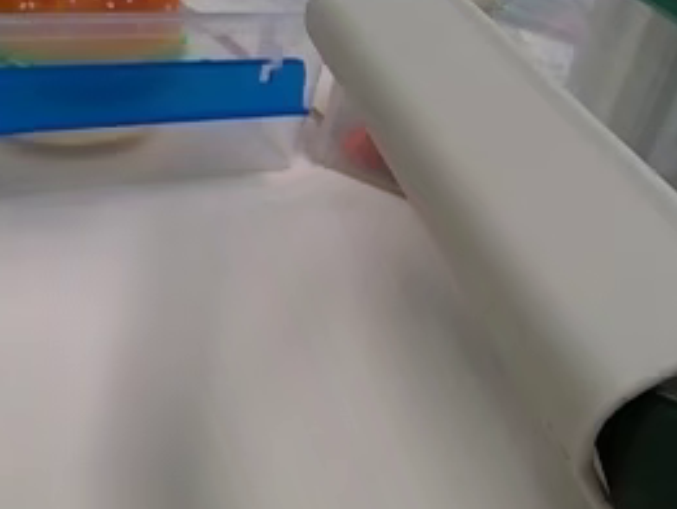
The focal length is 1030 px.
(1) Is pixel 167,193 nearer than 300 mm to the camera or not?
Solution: No.
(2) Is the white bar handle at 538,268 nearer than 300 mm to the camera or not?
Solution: Yes.
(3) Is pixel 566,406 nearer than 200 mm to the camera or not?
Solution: Yes.
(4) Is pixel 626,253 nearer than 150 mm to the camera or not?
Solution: Yes.
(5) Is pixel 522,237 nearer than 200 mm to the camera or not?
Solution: Yes.
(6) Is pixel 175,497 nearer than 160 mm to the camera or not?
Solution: No.
